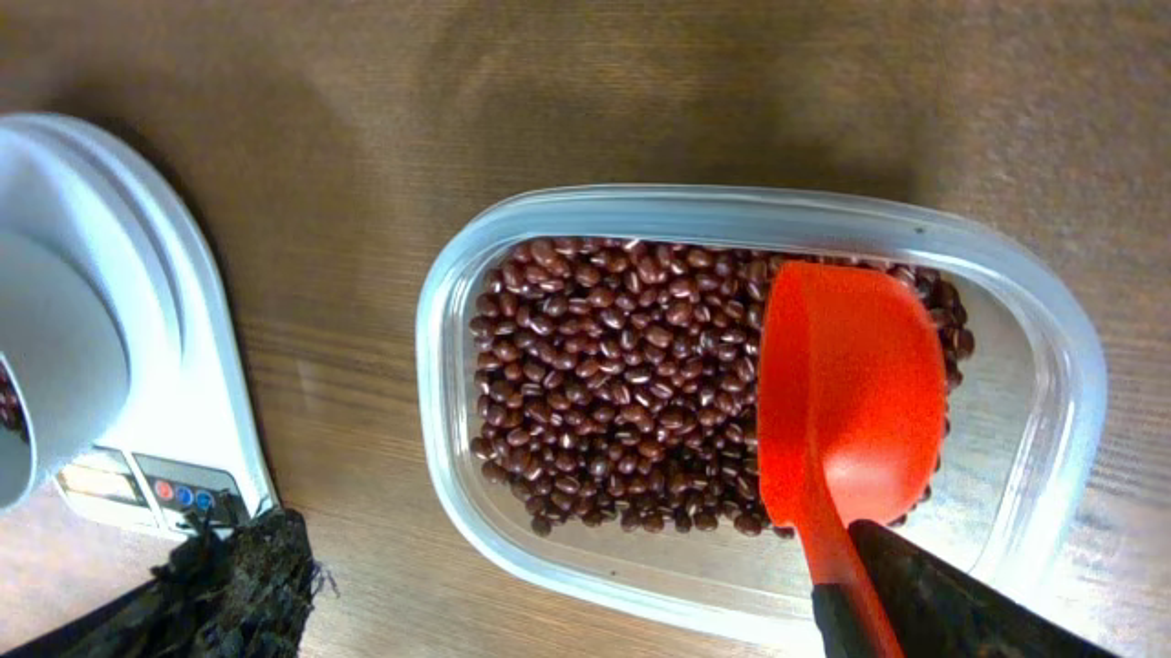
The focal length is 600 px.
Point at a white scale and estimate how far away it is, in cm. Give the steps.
Pixel: (172, 465)
Edges: (70, 116), (178, 538)
Span in the image = sqrt((178 - 70)^2 + (538 - 116)^2) = 436 px
Physical span ≈ 22.0 cm
Depth = focal length * physical span / span in the image = 600 * 22.0 / 436 = 30.3 cm
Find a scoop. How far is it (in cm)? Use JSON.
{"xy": [851, 390], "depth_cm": 11.2}
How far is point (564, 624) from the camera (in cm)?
28.3
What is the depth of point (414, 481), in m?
0.28
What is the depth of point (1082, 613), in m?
0.21
